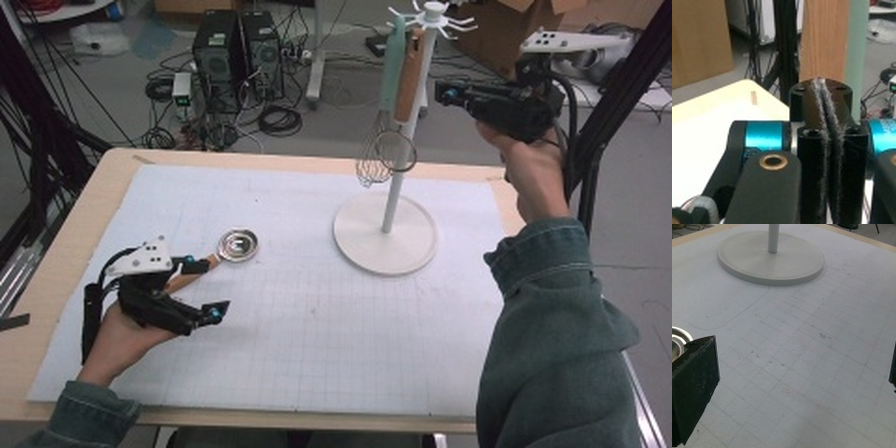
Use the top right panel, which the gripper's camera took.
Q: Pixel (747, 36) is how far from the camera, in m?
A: About 2.513 meters from the camera.
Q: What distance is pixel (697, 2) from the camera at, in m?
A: It's about 1.948 meters away.
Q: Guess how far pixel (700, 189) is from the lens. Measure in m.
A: 0.568 meters.
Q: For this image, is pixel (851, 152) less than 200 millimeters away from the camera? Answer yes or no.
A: Yes.
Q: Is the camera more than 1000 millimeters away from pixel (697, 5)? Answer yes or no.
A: Yes.
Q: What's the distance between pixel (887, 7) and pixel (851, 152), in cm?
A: Around 293.8 centimeters, point to point.
